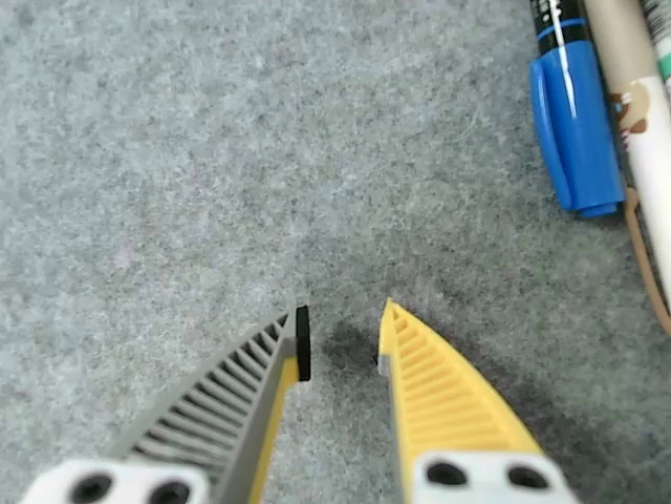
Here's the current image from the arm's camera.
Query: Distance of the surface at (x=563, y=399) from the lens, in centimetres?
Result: The depth is 11.9 centimetres.
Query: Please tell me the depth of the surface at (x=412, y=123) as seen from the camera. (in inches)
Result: Close to 5.1 inches.
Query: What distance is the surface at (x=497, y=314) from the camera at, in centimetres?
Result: Estimated at 12.3 centimetres.
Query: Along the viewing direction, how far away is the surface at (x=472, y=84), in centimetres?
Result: The surface at (x=472, y=84) sits about 12.6 centimetres away.
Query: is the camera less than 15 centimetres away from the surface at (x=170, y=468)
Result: yes
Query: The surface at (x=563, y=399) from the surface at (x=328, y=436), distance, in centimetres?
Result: That's roughly 6.1 centimetres.
